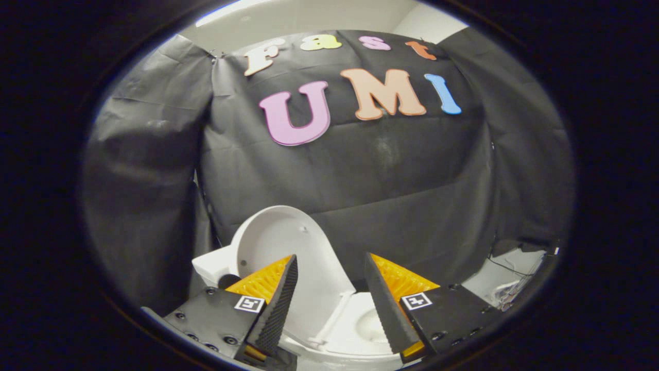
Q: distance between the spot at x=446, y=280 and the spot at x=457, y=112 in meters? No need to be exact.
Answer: 1.00 metres.
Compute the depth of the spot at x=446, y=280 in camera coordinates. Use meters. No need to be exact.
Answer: 0.63 metres.
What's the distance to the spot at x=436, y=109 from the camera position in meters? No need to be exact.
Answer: 0.58 metres.
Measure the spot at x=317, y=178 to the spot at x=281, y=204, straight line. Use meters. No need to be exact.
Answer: 0.18 metres.
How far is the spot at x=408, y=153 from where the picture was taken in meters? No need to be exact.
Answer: 0.62 metres.
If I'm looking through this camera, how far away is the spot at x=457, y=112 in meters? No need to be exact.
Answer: 0.57 metres.
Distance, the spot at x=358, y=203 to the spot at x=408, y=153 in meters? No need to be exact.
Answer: 0.31 metres.
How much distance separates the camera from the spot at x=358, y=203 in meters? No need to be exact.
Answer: 0.65 metres.
